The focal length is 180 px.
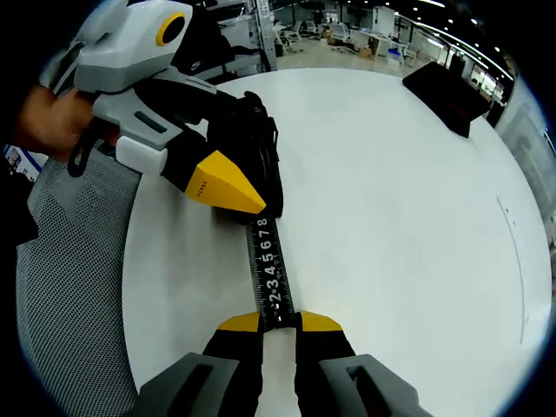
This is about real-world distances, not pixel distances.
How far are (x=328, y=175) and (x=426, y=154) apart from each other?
163 millimetres

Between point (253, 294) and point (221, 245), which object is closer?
point (253, 294)

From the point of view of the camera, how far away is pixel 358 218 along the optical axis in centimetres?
15.5

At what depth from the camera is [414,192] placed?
16.0cm

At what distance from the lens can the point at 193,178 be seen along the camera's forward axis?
4.16 inches

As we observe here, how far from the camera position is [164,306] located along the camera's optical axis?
13.6cm

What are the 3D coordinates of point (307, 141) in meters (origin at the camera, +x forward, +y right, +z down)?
(0.201, 0.032, -0.094)

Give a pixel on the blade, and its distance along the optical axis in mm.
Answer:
(265, 260), 123 mm

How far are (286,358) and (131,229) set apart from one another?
0.228 meters

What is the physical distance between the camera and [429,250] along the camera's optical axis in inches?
5.22

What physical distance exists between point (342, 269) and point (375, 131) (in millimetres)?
191

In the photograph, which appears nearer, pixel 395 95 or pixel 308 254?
pixel 308 254

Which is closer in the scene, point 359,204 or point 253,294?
point 253,294

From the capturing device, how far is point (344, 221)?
0.155 meters

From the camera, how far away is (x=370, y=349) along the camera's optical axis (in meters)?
0.106

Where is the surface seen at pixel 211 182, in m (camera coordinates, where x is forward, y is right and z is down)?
(0.108, -0.043, -0.024)

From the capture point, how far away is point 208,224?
0.170 m

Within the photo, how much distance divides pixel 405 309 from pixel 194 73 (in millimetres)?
1100
